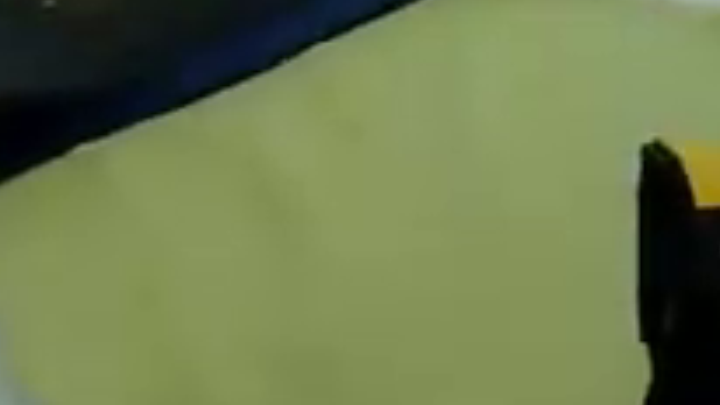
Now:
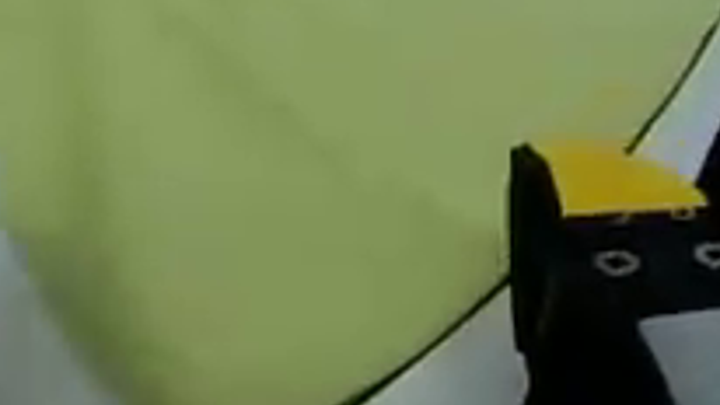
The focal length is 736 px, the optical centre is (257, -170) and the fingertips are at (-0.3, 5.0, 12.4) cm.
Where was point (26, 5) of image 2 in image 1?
[114, 322]
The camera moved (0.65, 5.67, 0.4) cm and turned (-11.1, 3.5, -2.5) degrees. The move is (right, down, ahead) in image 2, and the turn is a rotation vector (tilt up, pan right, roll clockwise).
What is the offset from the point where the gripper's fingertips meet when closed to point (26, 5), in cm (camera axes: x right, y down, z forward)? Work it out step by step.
In image 1: (114, 322)
Lens distortion: too large to triangulate
Depth by eye ≈ 19.6 cm
Right of the camera ≈ -6.5 cm
Down from the camera ≈ 4.9 cm
From the fingertips = (right, down, depth) - fingertips = (-6.5, 4.9, 19.6) - (-0.3, 5.0, 12.4) = (-6.2, -0.1, 7.2) cm
Between the fingers? no
